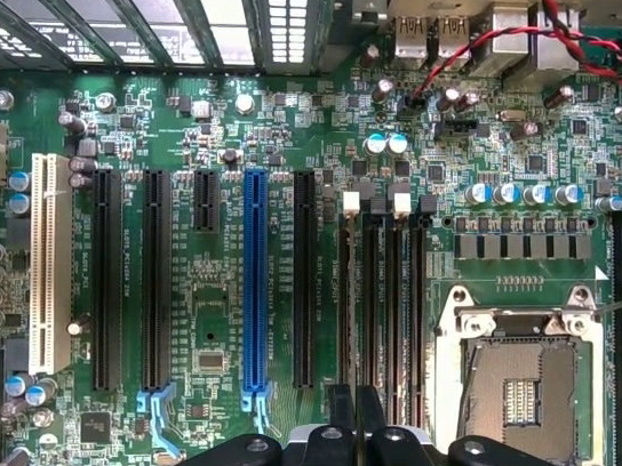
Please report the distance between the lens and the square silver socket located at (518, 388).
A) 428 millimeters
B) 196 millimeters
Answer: B)
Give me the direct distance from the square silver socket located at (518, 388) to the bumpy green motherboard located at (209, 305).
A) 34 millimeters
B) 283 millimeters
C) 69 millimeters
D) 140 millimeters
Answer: D)
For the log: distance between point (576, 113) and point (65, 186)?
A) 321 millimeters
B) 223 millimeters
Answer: B)
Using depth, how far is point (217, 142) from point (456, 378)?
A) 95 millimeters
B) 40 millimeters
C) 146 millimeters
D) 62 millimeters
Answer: C)
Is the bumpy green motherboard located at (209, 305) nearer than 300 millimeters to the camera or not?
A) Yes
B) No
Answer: A)
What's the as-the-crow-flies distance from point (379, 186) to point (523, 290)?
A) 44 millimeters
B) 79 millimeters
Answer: B)
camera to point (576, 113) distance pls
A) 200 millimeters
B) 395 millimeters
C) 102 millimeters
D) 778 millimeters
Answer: A)
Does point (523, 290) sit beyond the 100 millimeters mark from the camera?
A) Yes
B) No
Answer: A)
